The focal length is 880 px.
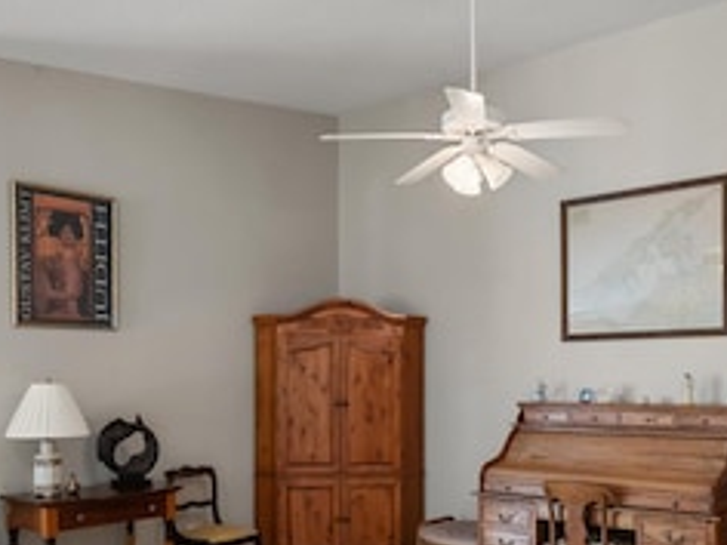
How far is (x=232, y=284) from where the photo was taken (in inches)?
244

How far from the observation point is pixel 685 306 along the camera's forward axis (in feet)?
15.8

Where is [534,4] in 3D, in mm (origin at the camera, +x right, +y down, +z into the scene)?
(906, -1364, 4734)

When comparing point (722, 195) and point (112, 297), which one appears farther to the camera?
point (112, 297)

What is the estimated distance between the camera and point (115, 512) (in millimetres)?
4886

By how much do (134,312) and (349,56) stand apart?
6.82 ft

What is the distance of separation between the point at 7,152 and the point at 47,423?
5.23 ft

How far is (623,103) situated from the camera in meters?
5.17

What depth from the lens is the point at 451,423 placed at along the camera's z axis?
602 centimetres

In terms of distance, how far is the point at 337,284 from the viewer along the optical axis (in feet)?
22.5

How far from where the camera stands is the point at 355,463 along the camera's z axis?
5.96 m

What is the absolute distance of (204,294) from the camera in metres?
6.07

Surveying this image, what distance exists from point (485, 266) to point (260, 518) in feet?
7.69

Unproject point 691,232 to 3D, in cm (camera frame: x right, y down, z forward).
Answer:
(182, -20, 481)

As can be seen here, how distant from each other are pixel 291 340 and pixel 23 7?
2554 mm

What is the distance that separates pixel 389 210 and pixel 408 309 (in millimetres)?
739

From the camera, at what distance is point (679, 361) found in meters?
4.81

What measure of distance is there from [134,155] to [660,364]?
3.50 metres

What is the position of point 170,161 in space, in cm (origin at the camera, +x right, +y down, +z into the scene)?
(-124, -69, 601)

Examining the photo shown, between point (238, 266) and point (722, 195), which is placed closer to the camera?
point (722, 195)
